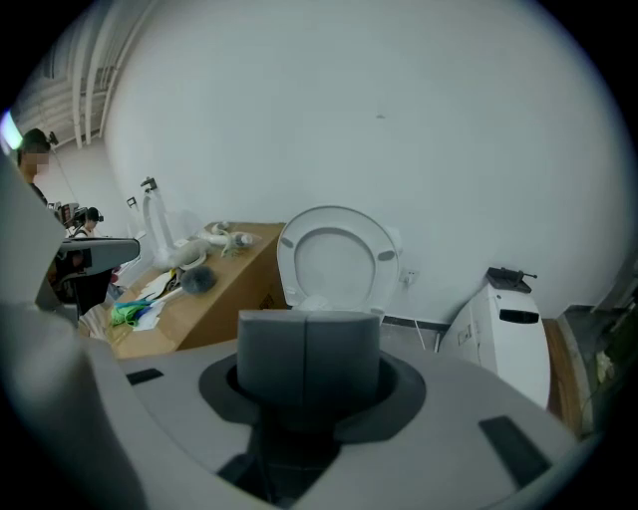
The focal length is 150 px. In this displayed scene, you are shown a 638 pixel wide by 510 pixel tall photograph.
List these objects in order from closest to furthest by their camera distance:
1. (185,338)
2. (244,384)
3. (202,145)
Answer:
(244,384) → (185,338) → (202,145)

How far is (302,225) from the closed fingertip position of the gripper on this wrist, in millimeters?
310

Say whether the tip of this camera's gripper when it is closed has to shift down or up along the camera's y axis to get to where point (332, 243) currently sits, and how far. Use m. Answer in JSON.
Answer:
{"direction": "up", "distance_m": 0.090}

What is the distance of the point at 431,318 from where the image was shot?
738mm

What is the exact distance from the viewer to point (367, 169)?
0.436m

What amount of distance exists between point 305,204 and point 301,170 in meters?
0.132

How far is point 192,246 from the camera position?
49.2 centimetres

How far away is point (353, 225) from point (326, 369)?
1.027ft

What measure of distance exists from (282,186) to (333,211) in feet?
1.114

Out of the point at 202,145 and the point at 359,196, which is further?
the point at 202,145

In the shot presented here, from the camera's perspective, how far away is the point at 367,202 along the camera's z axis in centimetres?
50.2

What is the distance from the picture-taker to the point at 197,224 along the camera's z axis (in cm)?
91.7

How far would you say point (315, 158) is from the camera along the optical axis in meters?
0.466

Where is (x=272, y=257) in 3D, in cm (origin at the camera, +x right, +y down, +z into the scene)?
(-17.5, -0.1, 60.1)

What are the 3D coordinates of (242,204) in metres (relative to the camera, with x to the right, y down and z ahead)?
(-0.363, -0.265, 0.687)

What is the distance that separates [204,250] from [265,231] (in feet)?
0.883

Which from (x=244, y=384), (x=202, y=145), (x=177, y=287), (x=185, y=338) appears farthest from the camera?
(x=202, y=145)

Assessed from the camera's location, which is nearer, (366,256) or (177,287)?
(366,256)

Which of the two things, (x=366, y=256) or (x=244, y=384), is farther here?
(x=366, y=256)

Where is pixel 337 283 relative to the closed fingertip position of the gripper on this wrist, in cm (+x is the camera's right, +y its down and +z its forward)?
(7.4, 2.6, 35.2)

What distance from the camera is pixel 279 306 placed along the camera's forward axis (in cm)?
71.5

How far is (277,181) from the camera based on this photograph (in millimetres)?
561

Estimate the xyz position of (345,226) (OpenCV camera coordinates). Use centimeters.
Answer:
(6.9, -7.3, 34.4)

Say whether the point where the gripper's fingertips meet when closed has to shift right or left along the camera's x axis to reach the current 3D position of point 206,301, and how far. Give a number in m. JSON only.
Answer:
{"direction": "left", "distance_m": 0.303}

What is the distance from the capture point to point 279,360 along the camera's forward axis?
62 mm

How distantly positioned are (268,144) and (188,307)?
2.024 feet

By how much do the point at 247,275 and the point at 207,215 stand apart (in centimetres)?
66.0
